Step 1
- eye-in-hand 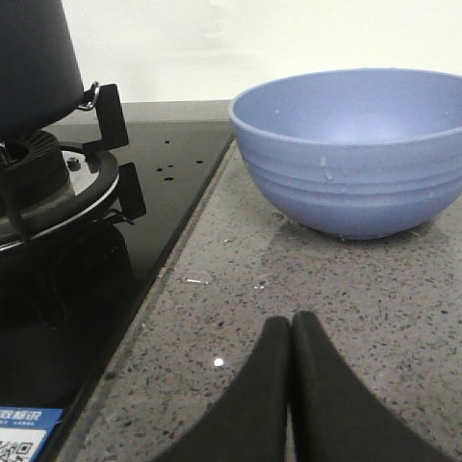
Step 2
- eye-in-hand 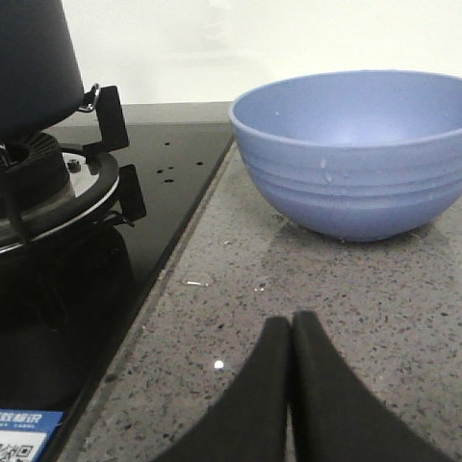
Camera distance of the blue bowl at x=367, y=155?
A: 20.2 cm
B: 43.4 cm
A
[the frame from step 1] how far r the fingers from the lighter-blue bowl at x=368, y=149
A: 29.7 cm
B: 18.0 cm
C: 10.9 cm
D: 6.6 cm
C
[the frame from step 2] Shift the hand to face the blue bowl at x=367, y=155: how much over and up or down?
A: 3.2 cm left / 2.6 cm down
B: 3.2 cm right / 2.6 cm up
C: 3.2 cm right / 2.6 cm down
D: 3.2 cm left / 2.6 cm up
B
